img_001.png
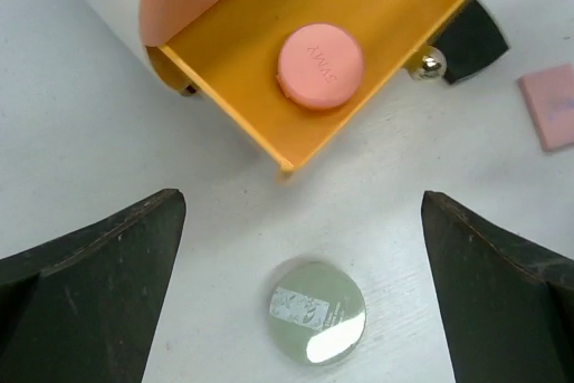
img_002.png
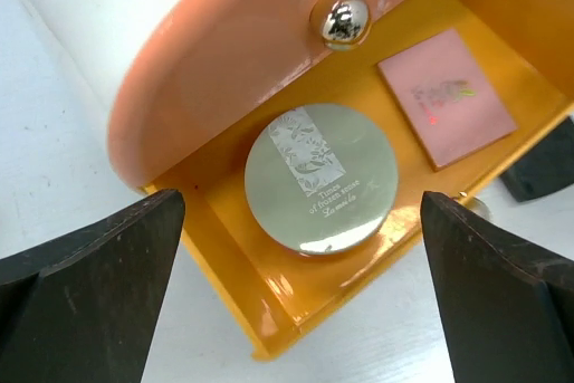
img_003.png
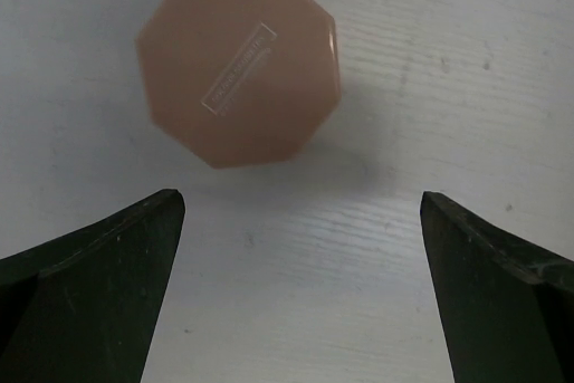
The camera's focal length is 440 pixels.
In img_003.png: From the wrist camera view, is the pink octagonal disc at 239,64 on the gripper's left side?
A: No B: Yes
B: Yes
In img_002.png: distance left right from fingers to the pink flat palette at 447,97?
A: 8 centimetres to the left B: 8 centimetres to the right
B: 8 centimetres to the right
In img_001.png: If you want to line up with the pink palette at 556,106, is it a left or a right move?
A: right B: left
A: right
